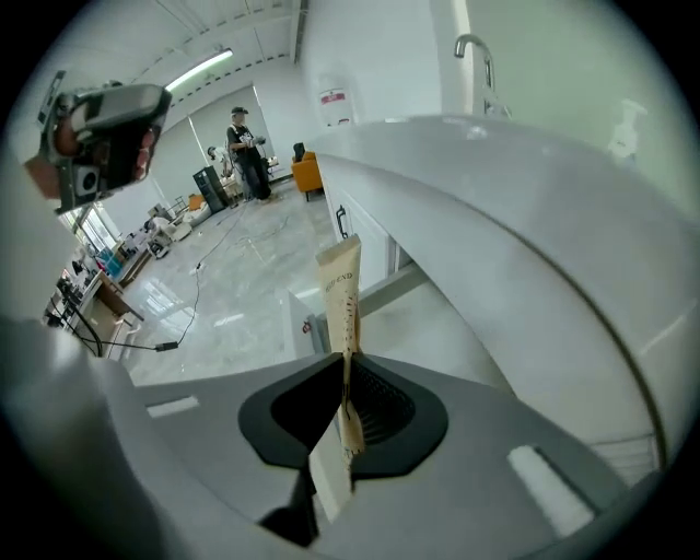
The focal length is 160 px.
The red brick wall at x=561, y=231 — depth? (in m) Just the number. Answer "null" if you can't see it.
null
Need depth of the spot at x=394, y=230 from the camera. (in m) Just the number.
0.214
